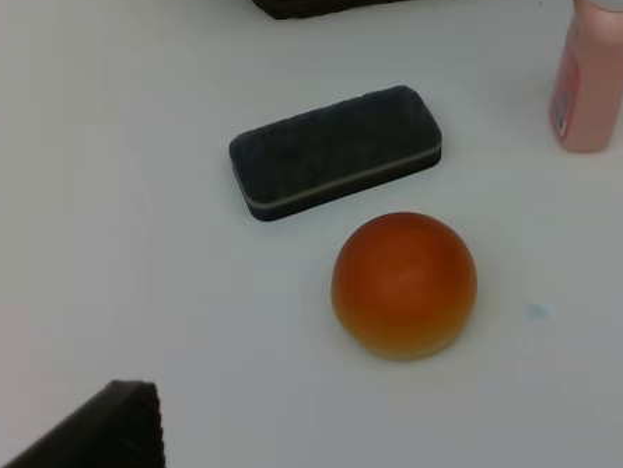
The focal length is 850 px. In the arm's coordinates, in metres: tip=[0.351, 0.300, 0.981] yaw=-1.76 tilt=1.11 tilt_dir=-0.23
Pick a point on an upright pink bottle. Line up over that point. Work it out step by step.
Upright pink bottle: at (598, 52)
Going straight down, the gripper lands: below the image
Gap right in the image ~ 0.110 m
Gap up in the image ~ 0.266 m
Image right, in the arm's axes = (cos(yaw), sin(yaw)) = (cos(-1.76), sin(-1.76)) = (-0.188, -0.982)
Image up, in the arm's axes = (-sin(yaw), cos(yaw)) = (0.982, -0.188)
Move = gap right * image right + gap up * image up = 0.110 * (-0.188, -0.982) + 0.266 * (0.982, -0.188) = (0.241, -0.158) m
Goal = tip + move = (0.351, 0.300) + (0.241, -0.158) = (0.592, 0.142) m
Distance to move = sqrt(0.241**2 + (-0.158)**2) = 0.288 m
Lined up before moving (within 0.02 m)? 0.288 >= 0.02, so no
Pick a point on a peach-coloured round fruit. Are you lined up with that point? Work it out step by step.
Peach-coloured round fruit: at (405, 283)
Going straight down, the gripper lands: below the image
Gap right in the image ~ 0.016 m
Gap up in the image ~ 0.158 m
Image right, in the arm's axes = (cos(yaw), sin(yaw)) = (cos(-1.76), sin(-1.76)) = (-0.188, -0.982)
Image up, in the arm's axes = (-sin(yaw), cos(yaw)) = (0.982, -0.188)
Move = gap right * image right + gap up * image up = 0.016 * (-0.188, -0.982) + 0.158 * (0.982, -0.188) = (0.152, -0.045) m
Goal = tip + move = (0.351, 0.300) + (0.152, -0.045) = (0.503, 0.255) m
Distance to move = sqrt(0.152**2 + (-0.045)**2) = 0.159 m
Lined up (within 0.02 m)? 0.159 >= 0.02, so no
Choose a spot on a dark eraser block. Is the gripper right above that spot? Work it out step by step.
Dark eraser block: at (335, 150)
Going straight down, the gripper lands: below the image
Gap right in the image ~ -0.018 m
Gap up in the image ~ 0.259 m
Image right, in the arm's axes = (cos(yaw), sin(yaw)) = (cos(-1.76), sin(-1.76)) = (-0.188, -0.982)
Image up, in the arm's axes = (-sin(yaw), cos(yaw)) = (0.982, -0.188)
Move = gap right * image right + gap up * image up = -0.018 * (-0.188, -0.982) + 0.259 * (0.982, -0.188) = (0.258, -0.031) m
Goal = tip + move = (0.351, 0.300) + (0.258, -0.031) = (0.609, 0.269) m
Distance to move = sqrt(0.258**2 + (-0.031)**2) = 0.260 m
Lined up (within 0.02 m)? 0.260 >= 0.02, so no
